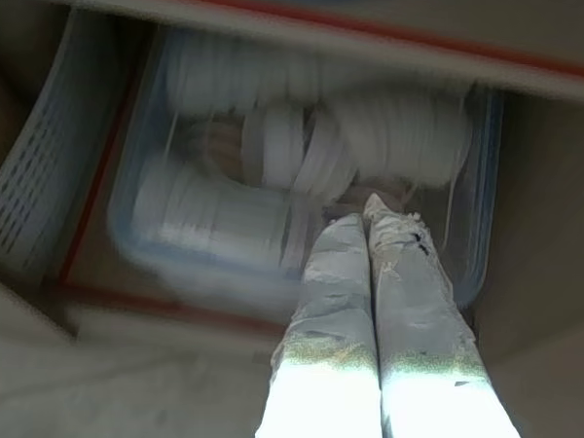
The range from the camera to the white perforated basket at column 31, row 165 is 578 mm.
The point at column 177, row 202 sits 501 mm from the camera.
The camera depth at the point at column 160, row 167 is 524 mm.
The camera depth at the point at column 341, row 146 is 532 mm.
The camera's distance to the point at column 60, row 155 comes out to 642 mm.
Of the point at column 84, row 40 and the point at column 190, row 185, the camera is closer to the point at column 190, row 185.
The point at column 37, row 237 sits 640 mm from the camera.
